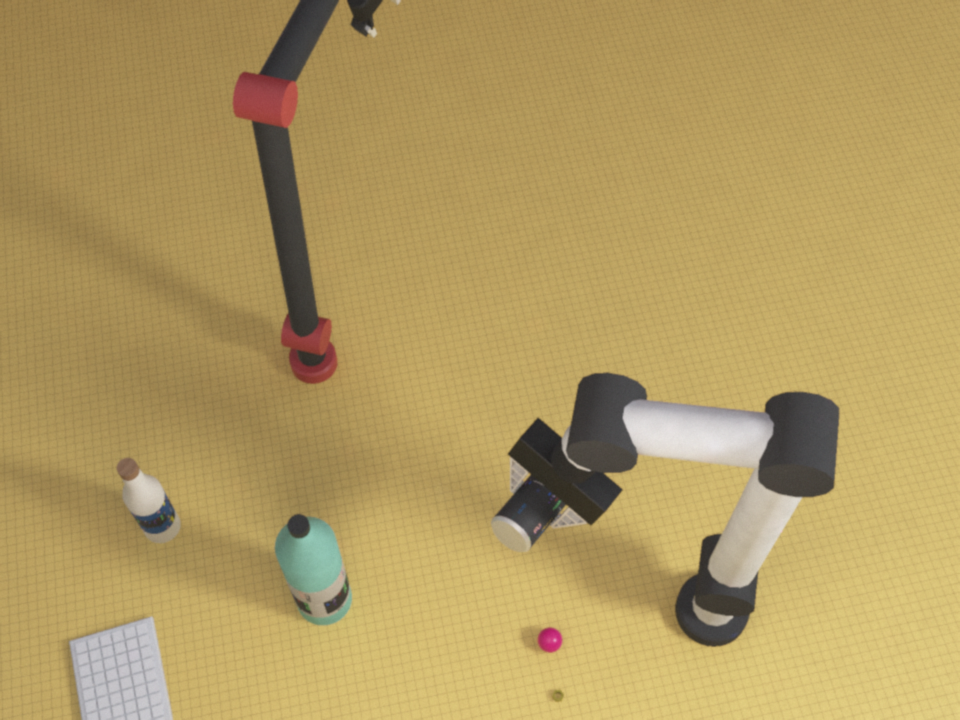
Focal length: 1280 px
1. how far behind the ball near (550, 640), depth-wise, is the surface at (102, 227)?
1.4 ft
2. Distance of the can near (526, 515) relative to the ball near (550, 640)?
1.0 ft
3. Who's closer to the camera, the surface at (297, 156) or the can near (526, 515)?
the can near (526, 515)
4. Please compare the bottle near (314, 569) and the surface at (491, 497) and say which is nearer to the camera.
the bottle near (314, 569)
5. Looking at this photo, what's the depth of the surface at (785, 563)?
6.7 ft
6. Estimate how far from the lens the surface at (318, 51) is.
8.5 ft
